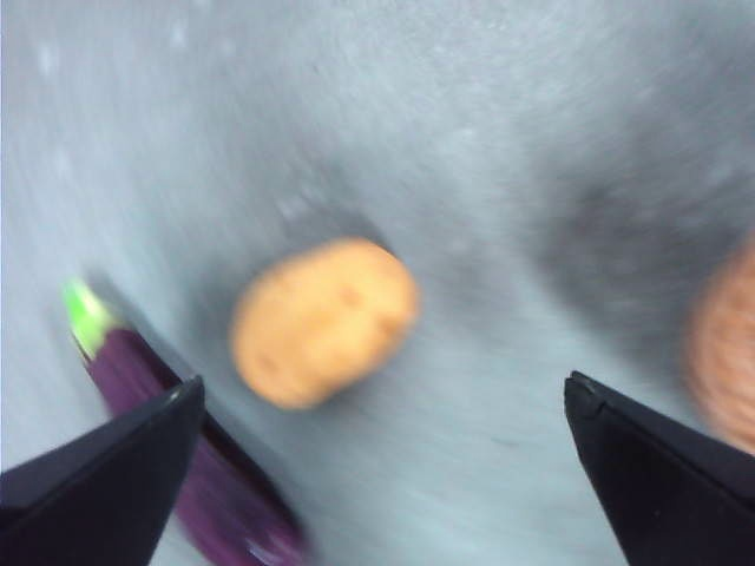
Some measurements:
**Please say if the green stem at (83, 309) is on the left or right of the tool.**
Looks like left.

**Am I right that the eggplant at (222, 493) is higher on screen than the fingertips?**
No.

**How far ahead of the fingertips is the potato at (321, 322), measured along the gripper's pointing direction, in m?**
Around 0.103 m to go.

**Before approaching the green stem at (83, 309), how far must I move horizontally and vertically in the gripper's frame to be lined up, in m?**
You'd move 0.152 m to the left and 0.035 m down.

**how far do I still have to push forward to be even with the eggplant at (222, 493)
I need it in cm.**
7.7 cm in the pointing direction.

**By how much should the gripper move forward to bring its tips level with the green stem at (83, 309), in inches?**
Around 5.3 in to go.

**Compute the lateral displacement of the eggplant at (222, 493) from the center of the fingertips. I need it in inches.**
My estimate is 2.9 in to the left.

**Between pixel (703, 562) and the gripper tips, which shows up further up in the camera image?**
In the camera image, the gripper tips appear further up.

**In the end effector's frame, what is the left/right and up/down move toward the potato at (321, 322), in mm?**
To center the potato at (321, 322) on the tool axis, the gripper moves 29 mm to the left and 28 mm down.

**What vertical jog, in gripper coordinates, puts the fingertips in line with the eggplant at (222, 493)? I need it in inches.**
The up/down move of the end effector in its own frame that lines it up with the eggplant at (222, 493) is 3.9 in down.

